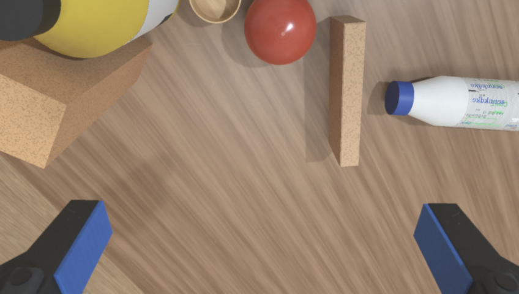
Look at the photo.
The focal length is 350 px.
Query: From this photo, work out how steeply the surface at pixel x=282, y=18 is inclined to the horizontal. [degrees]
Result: 23 degrees
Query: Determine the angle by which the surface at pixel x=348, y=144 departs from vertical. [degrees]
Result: 90 degrees
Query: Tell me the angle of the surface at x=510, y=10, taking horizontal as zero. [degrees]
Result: 0 degrees
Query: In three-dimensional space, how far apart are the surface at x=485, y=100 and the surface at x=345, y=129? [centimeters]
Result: 12 cm
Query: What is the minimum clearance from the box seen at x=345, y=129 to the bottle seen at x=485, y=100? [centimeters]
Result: 3 cm
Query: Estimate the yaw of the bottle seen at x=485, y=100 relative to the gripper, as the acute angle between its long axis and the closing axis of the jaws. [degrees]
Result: 4 degrees
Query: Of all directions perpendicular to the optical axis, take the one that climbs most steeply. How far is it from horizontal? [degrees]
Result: 26 degrees
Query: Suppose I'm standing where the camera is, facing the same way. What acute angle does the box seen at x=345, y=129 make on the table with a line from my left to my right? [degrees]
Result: 85 degrees
